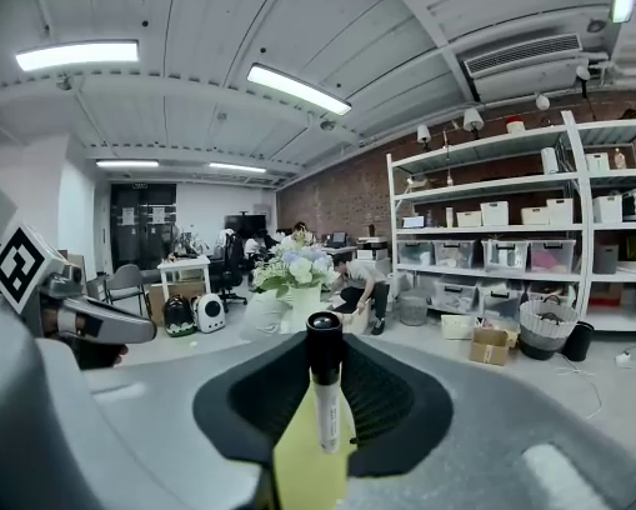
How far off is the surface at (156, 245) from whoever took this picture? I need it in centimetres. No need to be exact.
382 cm

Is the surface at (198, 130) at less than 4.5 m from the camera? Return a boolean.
true

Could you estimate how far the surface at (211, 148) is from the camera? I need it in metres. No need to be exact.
3.16 m

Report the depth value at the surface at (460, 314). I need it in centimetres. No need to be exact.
160 cm

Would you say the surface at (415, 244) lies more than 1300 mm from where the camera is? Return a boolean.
true

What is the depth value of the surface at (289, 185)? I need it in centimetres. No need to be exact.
500 cm

